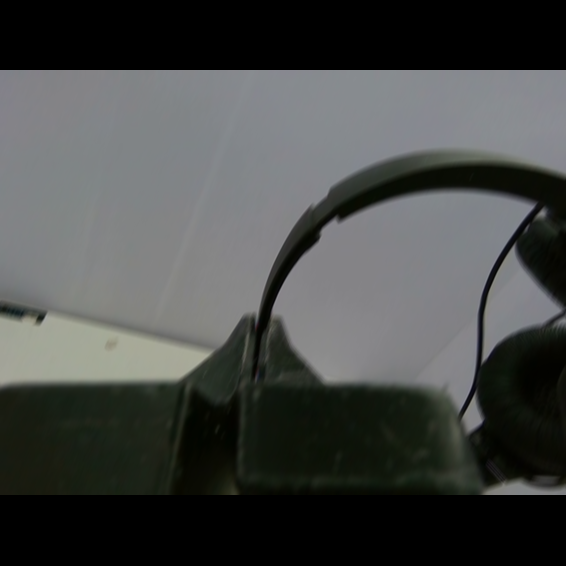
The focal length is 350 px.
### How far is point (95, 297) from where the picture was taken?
80.0 cm

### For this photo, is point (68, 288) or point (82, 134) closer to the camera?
point (82, 134)

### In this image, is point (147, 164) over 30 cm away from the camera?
yes

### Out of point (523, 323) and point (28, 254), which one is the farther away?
point (523, 323)

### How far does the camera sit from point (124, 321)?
85.0 cm

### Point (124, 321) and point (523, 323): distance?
99.6 cm

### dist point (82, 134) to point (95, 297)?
36.1 cm

